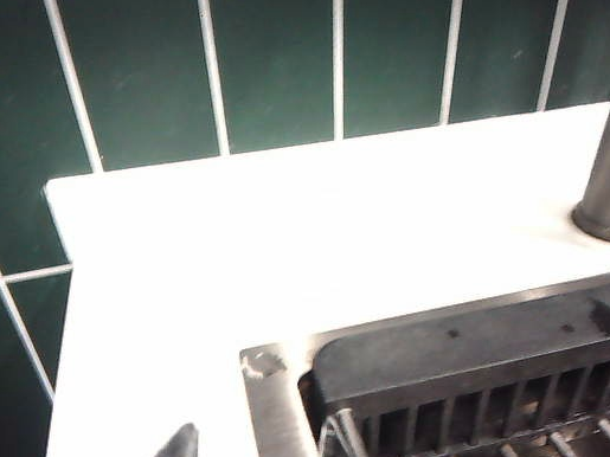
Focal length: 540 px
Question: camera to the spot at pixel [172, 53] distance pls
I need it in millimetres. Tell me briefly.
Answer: In this image, the depth of the spot at pixel [172, 53] is roughly 304 mm.

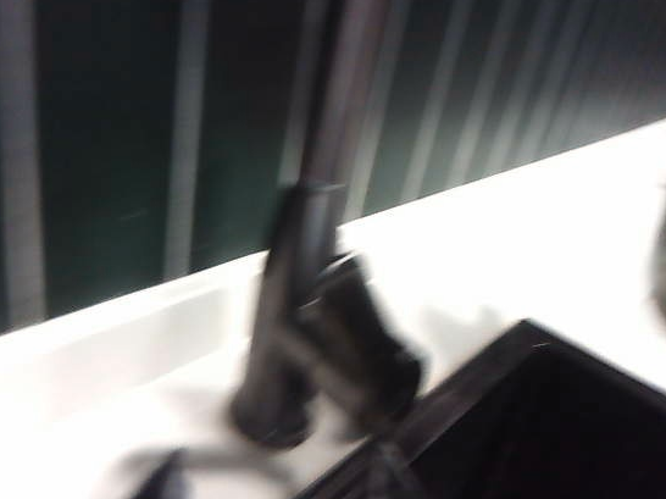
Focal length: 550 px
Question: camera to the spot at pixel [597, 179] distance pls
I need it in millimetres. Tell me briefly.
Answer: In this image, the depth of the spot at pixel [597, 179] is roughly 824 mm.

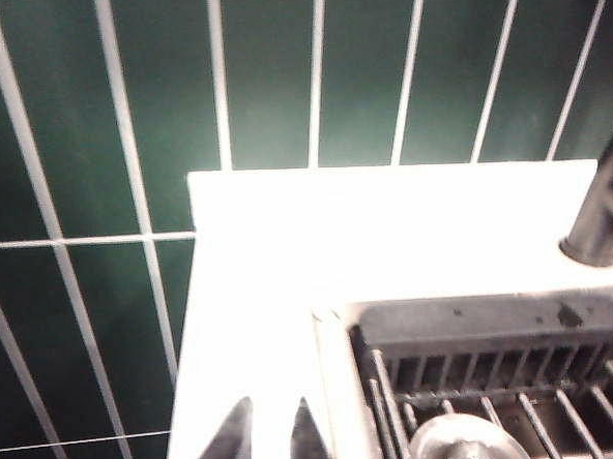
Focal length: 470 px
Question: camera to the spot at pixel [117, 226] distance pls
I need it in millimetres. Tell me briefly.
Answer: In this image, the depth of the spot at pixel [117, 226] is roughly 434 mm.

